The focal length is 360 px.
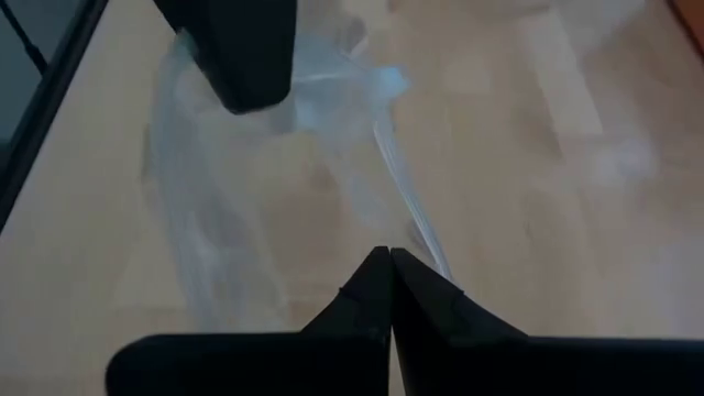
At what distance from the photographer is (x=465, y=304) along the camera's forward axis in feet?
0.226

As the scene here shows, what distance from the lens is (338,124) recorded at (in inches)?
10.62

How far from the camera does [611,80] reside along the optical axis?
1.030 feet

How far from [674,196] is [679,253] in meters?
0.047

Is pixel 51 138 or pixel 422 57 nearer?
pixel 51 138

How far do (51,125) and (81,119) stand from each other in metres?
0.020

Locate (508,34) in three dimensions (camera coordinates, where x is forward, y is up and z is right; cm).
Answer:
(33.1, 15.4, 14.3)

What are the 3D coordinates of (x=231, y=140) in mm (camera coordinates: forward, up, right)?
(256, 43, -89)

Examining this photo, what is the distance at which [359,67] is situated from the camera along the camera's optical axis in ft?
0.975

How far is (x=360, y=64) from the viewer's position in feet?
0.979

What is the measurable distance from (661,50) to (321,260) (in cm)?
38.0

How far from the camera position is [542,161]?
0.269 metres

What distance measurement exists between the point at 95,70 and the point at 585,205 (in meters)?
0.383

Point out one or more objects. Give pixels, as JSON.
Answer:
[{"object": "clear bag", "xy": [413, 238]}]

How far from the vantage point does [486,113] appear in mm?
285

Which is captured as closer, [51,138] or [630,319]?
[630,319]

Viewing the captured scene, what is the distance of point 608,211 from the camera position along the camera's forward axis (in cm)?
25.4

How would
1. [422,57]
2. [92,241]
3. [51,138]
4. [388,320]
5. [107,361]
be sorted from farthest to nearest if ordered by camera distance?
[422,57] → [51,138] → [92,241] → [107,361] → [388,320]
